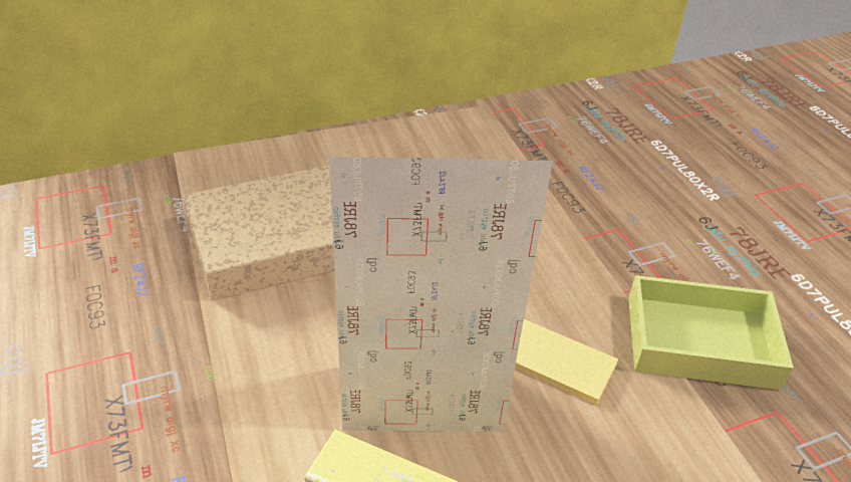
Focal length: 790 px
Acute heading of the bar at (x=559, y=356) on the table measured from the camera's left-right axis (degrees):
29°
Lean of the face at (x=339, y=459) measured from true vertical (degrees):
90°
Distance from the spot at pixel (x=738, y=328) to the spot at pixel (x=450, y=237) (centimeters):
23 cm
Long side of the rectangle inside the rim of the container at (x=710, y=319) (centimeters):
7 cm
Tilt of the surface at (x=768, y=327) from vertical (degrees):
2°
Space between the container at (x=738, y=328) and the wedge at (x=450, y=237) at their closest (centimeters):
8 cm
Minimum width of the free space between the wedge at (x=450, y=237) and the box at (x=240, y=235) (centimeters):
7 cm
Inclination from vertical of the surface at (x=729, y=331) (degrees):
90°
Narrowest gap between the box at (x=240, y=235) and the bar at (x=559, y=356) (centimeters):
8 cm
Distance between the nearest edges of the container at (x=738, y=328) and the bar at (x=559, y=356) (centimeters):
1 cm
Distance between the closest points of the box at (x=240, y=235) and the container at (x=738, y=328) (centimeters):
14 cm
